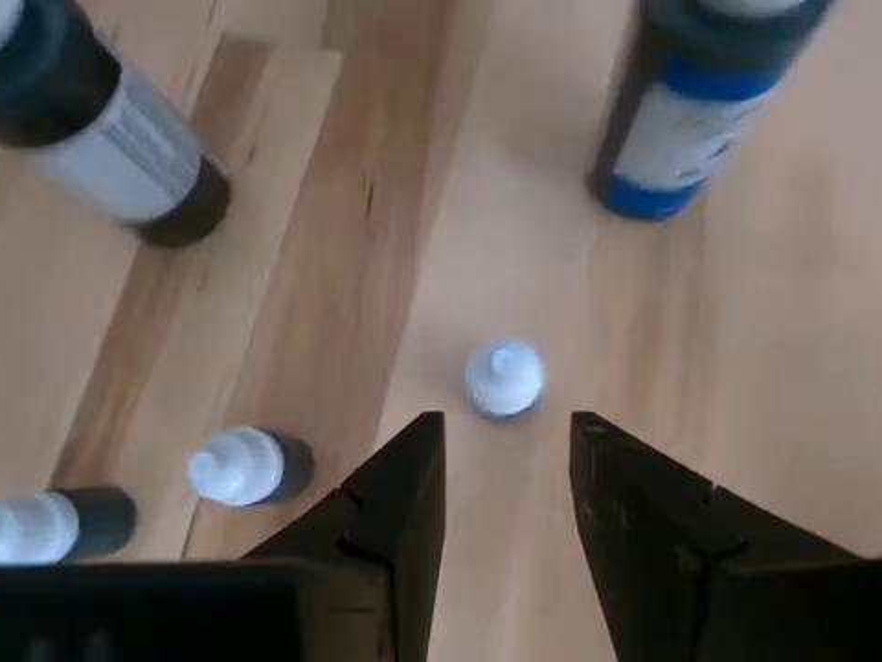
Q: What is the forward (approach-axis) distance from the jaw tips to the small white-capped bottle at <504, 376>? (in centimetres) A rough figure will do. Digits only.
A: 2
